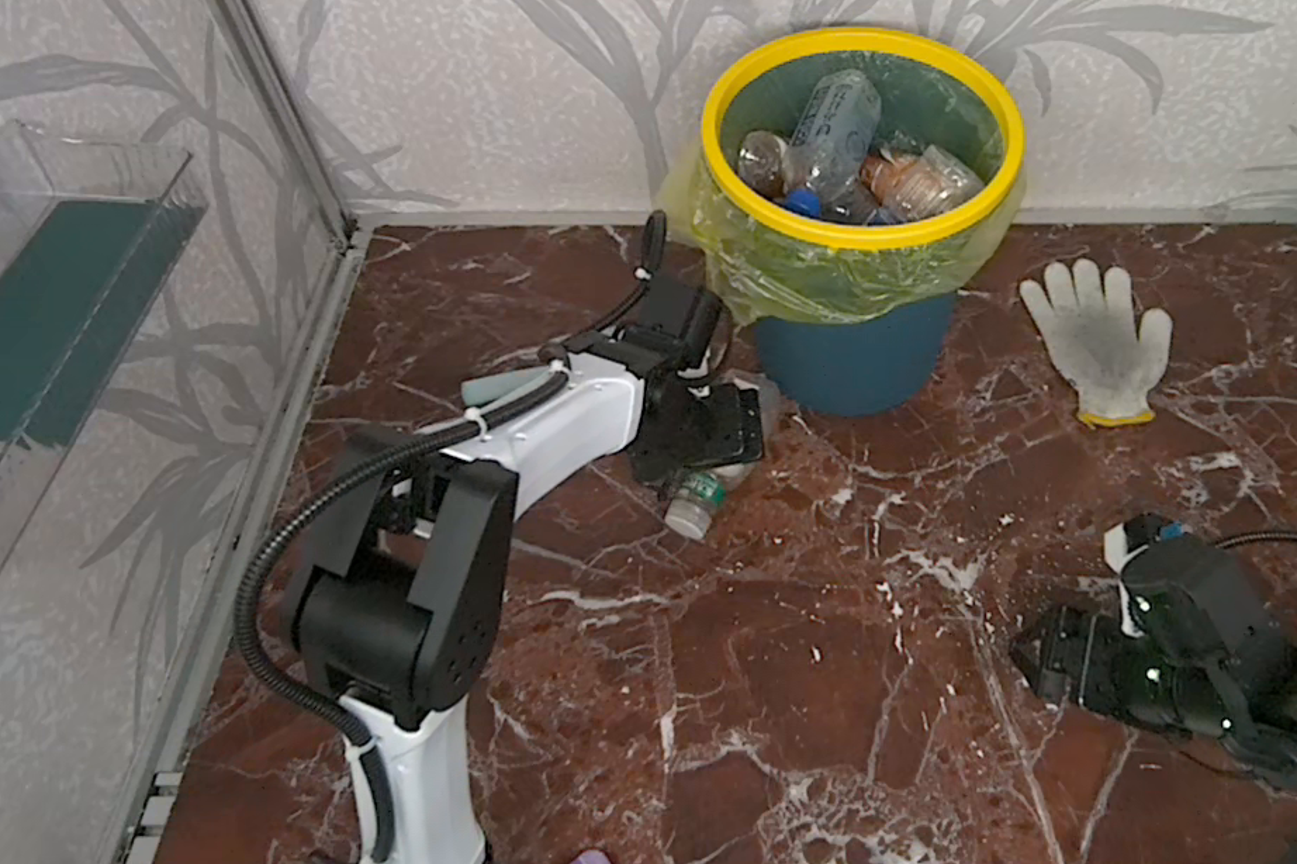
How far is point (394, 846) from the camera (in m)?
0.600
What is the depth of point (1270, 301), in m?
1.172
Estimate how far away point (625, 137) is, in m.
1.198
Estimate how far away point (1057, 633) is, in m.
0.726
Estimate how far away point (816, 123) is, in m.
0.937
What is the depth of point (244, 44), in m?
1.047
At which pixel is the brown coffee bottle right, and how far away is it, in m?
(917, 186), 0.869 m
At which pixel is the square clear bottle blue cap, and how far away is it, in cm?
(840, 116), 93.7 cm
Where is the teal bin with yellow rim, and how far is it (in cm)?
(857, 369), 110.5 cm
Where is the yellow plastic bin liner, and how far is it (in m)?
(760, 273), 0.880 m
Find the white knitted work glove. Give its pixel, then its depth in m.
(1114, 352), 1.105 m
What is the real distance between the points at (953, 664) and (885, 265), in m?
0.357
